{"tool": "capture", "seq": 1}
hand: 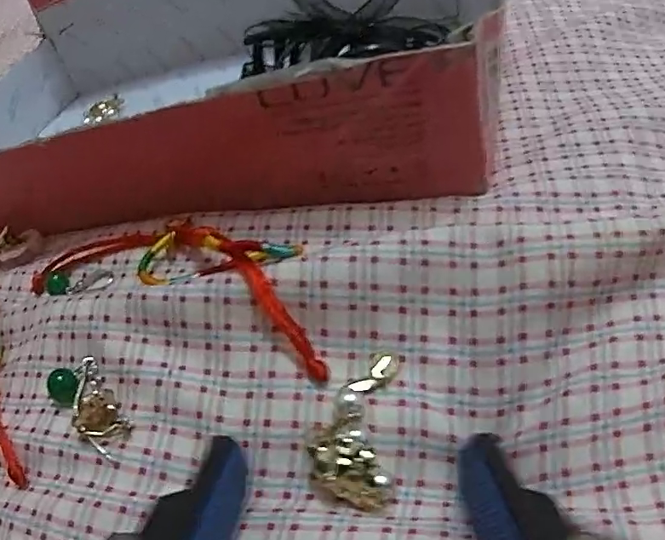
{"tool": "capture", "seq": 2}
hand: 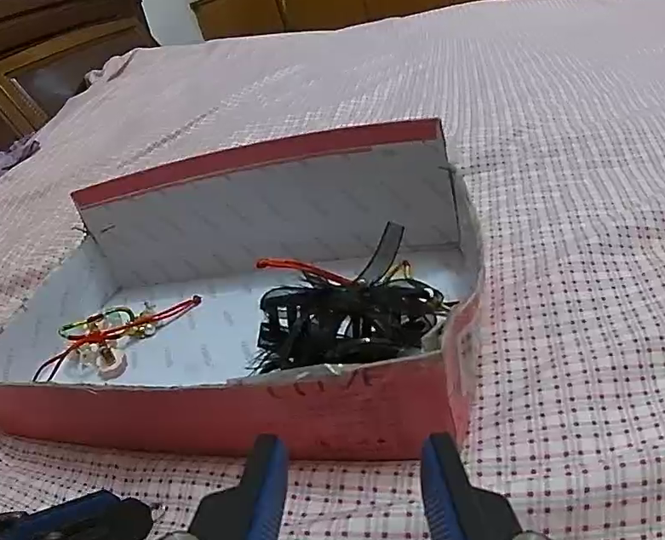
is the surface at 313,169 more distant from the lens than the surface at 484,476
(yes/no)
yes

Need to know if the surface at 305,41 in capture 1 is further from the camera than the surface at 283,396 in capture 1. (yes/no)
yes

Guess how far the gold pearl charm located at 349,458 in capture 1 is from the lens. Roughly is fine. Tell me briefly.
Estimated at 11 cm.

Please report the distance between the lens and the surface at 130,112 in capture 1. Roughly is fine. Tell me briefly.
Maybe 27 cm.

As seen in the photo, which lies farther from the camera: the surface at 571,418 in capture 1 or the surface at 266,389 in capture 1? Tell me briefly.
The more distant is the surface at 266,389 in capture 1.

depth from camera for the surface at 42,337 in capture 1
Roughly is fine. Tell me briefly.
Roughly 15 cm from the viewpoint.

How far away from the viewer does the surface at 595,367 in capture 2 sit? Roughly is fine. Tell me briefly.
Around 19 cm.

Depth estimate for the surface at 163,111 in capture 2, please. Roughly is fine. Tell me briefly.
It's 92 cm away.

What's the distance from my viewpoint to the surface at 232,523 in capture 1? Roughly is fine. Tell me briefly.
It's about 9 cm away.

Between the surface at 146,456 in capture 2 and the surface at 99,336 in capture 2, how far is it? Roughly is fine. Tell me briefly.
They're about 11 cm apart.

